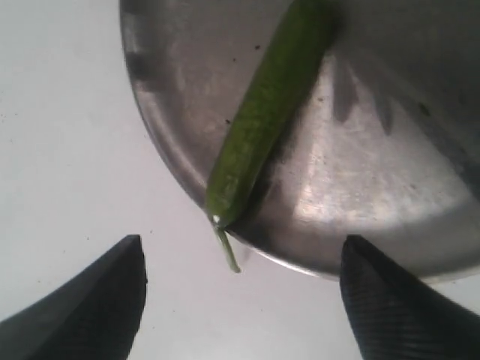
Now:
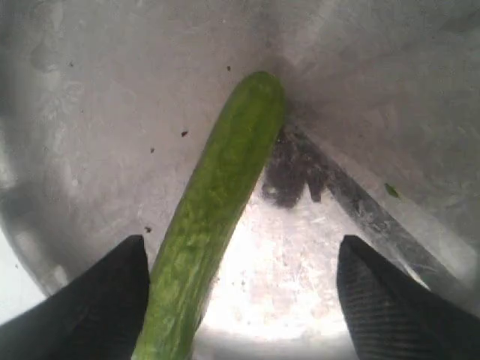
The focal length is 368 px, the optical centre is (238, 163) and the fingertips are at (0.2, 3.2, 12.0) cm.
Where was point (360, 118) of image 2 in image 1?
[401, 36]
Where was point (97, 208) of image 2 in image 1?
[194, 101]
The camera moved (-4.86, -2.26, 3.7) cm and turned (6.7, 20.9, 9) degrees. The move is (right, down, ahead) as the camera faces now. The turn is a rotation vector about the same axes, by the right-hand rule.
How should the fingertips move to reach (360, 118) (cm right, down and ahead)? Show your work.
Match in image 1: (401, 36)
Lens distortion: small
With the camera's turn undone = (401, 36) rotated by (-6.7, -20.9, -9) degrees = (239, 79)
Shift in x = 239 - 360 = -121 px
Pixels from centre = 239 - 238 = 1 px
Depth = (focal length * move right - pixels from centre * move ahead) / shift = (368 * (-4.86) - 1 * 3.7) / (-121) = (-1788.48 - 3.7) / (-121) = -1792.18 / (-121) = 14.8 cm
Right of the camera = (x - centre x) * depth / focal length = (360 - 238) * 14.8 / 368 = 4.9 cm
Down from the camera = (y - centre y) * depth / focal length = (118 - 163) * 14.8 / 368 = -1.8 cm
From the fingertips = (right, down, depth) - fingertips = (4.9, -1.8, 14.8) - (0.2, 3.2, 12.0) = (4.7, -5.0, 2.8) cm
Between the fingers? no
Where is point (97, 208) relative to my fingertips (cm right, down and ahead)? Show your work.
Match in image 1: (194, 101)
Lens distortion: small
With the camera's turn undone = (194, 101) rotated by (-6.7, -20.9, -9) degrees = (39, 160)
Shift in x = 39 - 97 = -58 px
Pixels from centre = 39 - 238 = -199 px
Depth = (focal length * move right - pixels from centre * move ahead) / shift = (368 * (-4.86) - (-199) * 3.7) / (-58) = (-1788.48 - (-736.3)) / (-58) = -1052.18 / (-58) = 18.1 cm
Right of the camera = (x - centre x) * depth / focal length = (97 - 238) * 18.1 / 368 = -6.9 cm
Down from the camera = (y - centre y) * depth / focal length = (208 - 163) * 18.1 / 368 = 2.2 cm
From the fingertips = (right, down, depth) - fingertips = (-6.9, 2.2, 18.1) - (0.2, 3.2, 12.0) = (-7.1, -1.0, 6.1) cm
Between the fingers? no
